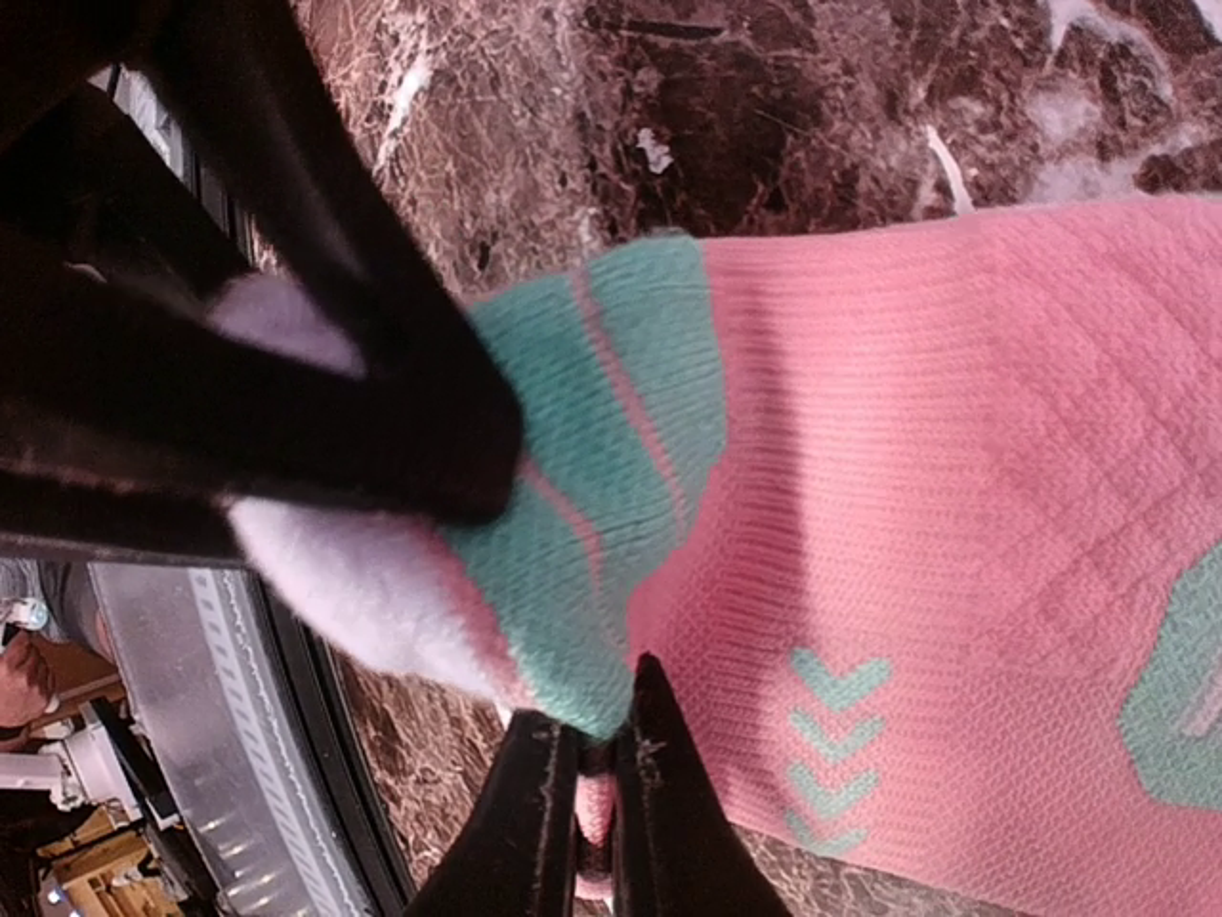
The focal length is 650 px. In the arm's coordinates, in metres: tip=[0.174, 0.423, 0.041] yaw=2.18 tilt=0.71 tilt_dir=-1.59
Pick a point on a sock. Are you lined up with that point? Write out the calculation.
Sock: pixel (888, 478)
Going straight down, the gripper lands at: (672, 638)
Error right in the image ≈ 0.028 m
Error up in the image ≈ 0.028 m
Image right, in the arm's axes = (cos(yaw), sin(yaw)) = (cos(2.18), sin(2.18)) = (-0.572, 0.820)
Image up, in the arm's axes = (-sin(yaw), cos(yaw)) = (-0.820, -0.572)
Move = error right × image right + error up × image up = 0.028 × (-0.572, 0.820) + 0.028 × (-0.820, -0.572) = (-0.039, 0.007) m
New position = tip + move = (0.174, 0.423) + (-0.039, 0.007) = (0.135, 0.430) m
Distance to move = √((-0.039)² + 0.007²) = 0.040 m
Lined up (within 0.02 m)? 0.040 ≥ 0.02, so no
